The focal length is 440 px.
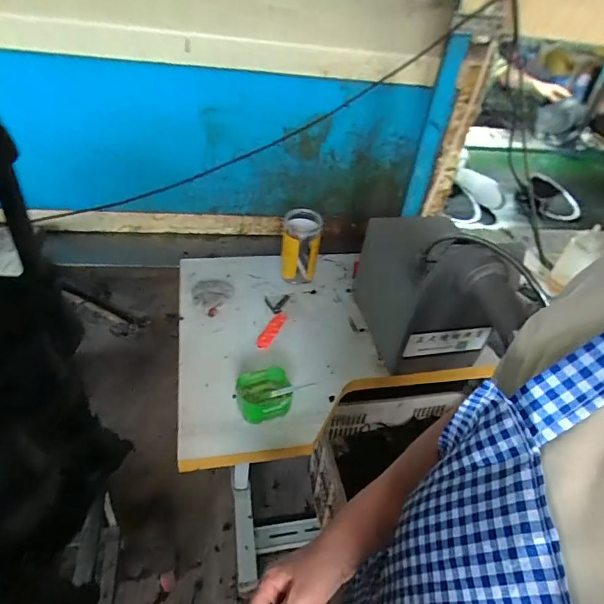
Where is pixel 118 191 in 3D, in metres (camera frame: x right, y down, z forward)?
(-0.642, -0.385, 1.526)

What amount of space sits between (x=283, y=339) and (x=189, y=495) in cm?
85.9

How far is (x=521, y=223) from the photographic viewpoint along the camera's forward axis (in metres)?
1.67

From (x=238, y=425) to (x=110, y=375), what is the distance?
1271mm

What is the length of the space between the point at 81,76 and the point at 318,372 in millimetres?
977

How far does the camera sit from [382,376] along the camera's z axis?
908mm

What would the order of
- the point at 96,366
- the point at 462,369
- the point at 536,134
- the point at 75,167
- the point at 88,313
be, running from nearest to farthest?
the point at 462,369, the point at 75,167, the point at 96,366, the point at 88,313, the point at 536,134

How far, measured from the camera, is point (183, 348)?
2.940 ft

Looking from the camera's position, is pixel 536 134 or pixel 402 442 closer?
pixel 402 442

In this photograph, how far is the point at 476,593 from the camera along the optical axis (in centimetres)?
20.8

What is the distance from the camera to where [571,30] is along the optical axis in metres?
0.88

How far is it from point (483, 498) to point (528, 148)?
2611 mm

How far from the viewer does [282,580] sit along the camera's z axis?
0.43 m

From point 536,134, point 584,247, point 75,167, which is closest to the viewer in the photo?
point 584,247

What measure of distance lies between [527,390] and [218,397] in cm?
68.0

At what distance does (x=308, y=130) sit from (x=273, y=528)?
1.20 m

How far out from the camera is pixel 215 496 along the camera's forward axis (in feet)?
4.96

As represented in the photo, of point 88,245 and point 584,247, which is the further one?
point 88,245

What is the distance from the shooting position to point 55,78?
1.14 m

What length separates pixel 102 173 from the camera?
4.853ft

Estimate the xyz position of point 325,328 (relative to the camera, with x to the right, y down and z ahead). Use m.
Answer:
(0.052, 0.061, 0.994)

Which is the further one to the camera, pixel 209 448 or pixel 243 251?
pixel 243 251

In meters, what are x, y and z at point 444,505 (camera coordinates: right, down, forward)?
(0.080, 0.114, 0.245)
